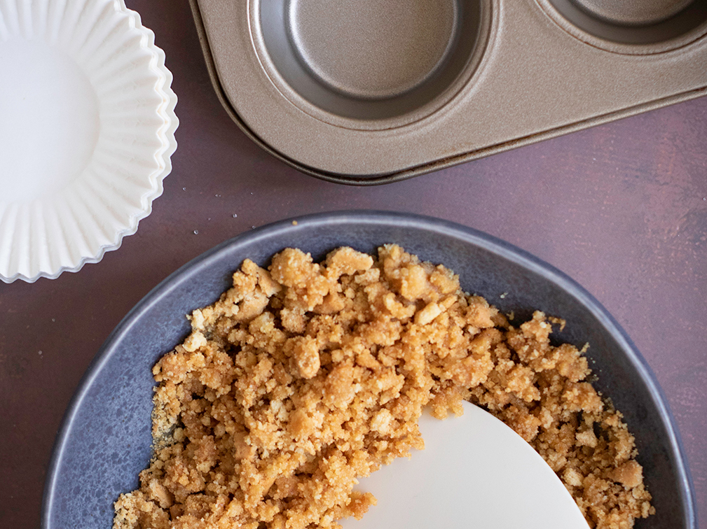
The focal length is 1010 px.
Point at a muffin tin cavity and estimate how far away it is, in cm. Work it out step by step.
Location: (369, 8)
Opposite edges: (251, 3), (488, 13)
Apparent span = sqrt((488 - 251)**2 + (13 - 3)**2) = 237 px
Real span ~ 7.4 cm
Depth = focal length * real span / apparent span = 1010 * 7.4 / 237 = 31.5 cm
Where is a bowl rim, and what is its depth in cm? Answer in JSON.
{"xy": [233, 251], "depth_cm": 28.4}
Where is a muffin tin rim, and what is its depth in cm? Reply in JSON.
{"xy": [485, 15], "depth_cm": 29.2}
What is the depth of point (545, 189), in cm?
32.6
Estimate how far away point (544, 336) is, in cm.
29.6
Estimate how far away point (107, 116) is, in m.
0.29
